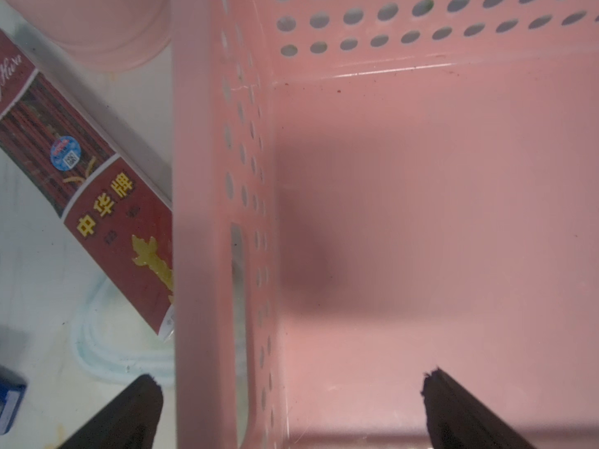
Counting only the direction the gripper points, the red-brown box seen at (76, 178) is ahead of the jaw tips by 8.3 centimetres.
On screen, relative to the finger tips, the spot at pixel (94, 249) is higher.
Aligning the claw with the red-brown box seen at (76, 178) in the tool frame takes 11.8 centimetres to the left and 3.9 centimetres up.
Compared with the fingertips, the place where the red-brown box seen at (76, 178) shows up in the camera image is higher.
